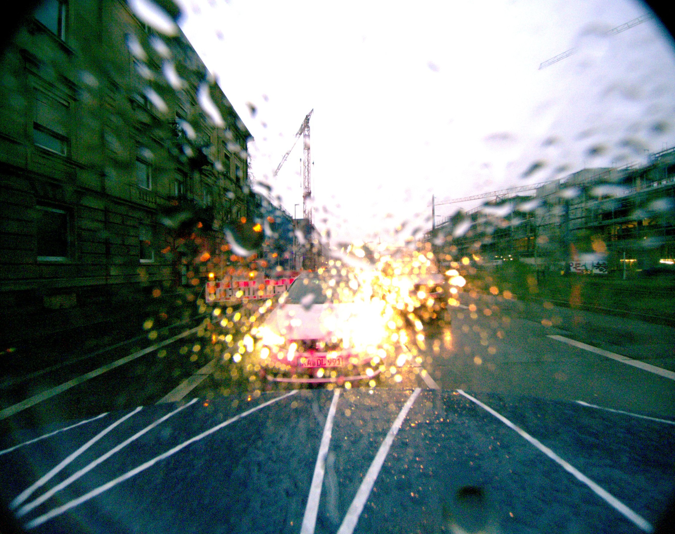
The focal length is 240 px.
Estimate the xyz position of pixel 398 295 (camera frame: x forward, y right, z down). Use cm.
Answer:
(771, 195, 85)

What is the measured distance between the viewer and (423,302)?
7.42 metres

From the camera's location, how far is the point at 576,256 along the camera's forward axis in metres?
41.8

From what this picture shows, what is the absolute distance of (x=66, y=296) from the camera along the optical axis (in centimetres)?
816

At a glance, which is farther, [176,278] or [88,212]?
[176,278]

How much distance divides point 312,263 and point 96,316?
28.5 meters

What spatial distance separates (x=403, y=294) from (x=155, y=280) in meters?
12.1

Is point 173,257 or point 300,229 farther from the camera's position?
point 300,229

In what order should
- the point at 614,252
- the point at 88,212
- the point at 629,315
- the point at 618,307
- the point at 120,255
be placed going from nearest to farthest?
the point at 629,315
the point at 618,307
the point at 88,212
the point at 120,255
the point at 614,252

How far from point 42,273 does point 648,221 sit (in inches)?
2691

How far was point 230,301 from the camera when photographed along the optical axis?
1058cm

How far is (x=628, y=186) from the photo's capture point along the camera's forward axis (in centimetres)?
4312

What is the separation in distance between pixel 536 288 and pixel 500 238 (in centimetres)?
6896

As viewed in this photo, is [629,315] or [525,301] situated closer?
[629,315]

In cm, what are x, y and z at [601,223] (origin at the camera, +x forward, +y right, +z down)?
(4066, 4502, -781)

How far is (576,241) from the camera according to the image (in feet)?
153

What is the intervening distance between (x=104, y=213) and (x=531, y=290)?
66.7 feet

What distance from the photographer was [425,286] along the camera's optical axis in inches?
293

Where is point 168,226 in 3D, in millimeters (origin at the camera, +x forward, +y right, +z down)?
(12867, -9246, -2344)

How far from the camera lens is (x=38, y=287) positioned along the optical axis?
7422 mm

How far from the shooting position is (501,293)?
1162 cm

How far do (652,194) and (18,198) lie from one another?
6502cm

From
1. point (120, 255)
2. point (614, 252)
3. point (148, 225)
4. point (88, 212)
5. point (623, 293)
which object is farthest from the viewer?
point (614, 252)
